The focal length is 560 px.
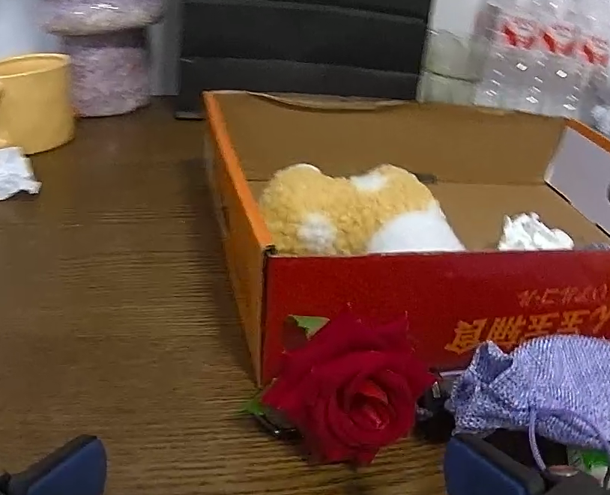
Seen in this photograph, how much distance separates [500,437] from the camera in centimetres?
22.7

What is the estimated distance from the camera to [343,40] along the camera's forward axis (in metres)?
0.551

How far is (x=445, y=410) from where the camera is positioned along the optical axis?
241 mm

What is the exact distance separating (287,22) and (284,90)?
0.237ft

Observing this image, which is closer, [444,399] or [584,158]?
[444,399]

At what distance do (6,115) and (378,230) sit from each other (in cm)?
34.5

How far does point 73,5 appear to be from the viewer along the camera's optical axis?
0.477m

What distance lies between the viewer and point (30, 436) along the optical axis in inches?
7.98

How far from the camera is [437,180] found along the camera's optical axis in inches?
18.66

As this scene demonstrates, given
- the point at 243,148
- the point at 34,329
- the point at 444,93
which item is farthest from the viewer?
the point at 444,93

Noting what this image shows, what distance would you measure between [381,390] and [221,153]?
0.157 meters

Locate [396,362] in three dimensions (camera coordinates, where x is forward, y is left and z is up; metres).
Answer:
(0.193, -0.033, -0.040)

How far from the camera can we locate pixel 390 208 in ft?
0.968

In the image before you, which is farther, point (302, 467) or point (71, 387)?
point (71, 387)

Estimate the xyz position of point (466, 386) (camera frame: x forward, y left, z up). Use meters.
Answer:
(0.203, -0.062, -0.052)

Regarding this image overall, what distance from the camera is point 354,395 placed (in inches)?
7.47

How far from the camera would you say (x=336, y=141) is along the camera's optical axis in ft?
1.423

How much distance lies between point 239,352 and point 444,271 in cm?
10.4

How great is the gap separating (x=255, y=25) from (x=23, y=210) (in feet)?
0.977

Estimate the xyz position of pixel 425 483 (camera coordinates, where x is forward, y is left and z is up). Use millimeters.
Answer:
(205, -49, -93)

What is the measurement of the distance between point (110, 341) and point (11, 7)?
1.740 feet

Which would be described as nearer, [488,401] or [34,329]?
[488,401]

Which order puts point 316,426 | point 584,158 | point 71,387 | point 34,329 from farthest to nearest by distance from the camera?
point 584,158
point 34,329
point 71,387
point 316,426
